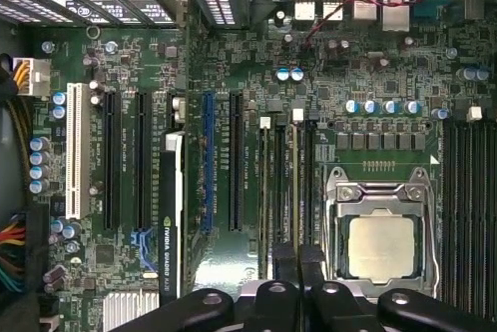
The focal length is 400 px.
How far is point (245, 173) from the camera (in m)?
0.26
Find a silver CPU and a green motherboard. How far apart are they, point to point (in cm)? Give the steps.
Silver CPU: pixel (383, 249), depth ≈ 25.8 cm
Green motherboard: pixel (372, 63), depth ≈ 26.7 cm
Offset in the image plane ≈ 12.3 cm
Depth offset = 26.7 - 25.8 = 0.9 cm
Total distance = sqrt(offset in the image plane^2 + depth offset^2) = sqrt(12.3^2 + 0.9^2) = 12.3 cm
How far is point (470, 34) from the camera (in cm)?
27.0
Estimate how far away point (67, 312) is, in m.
0.26
